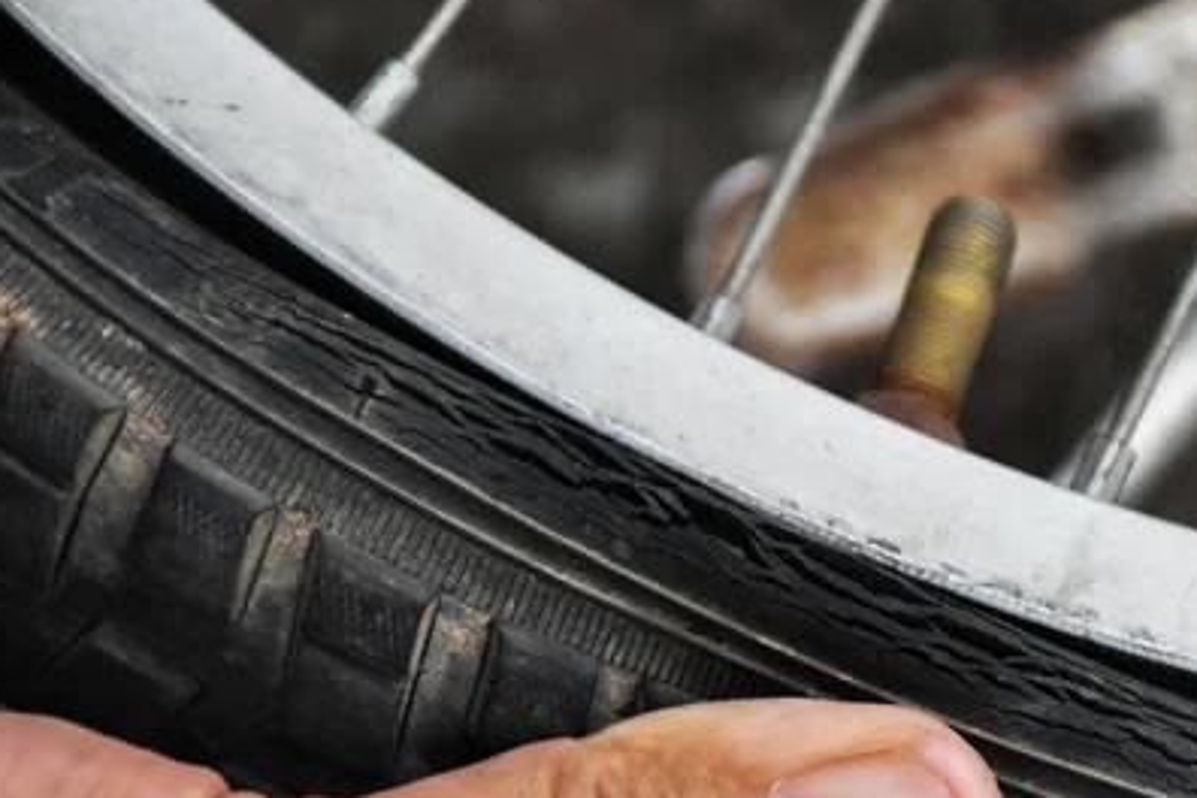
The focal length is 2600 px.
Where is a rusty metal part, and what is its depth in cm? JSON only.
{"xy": [944, 318], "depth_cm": 24.2}
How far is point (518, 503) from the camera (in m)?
0.199
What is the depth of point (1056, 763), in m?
0.199
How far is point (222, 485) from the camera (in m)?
0.198
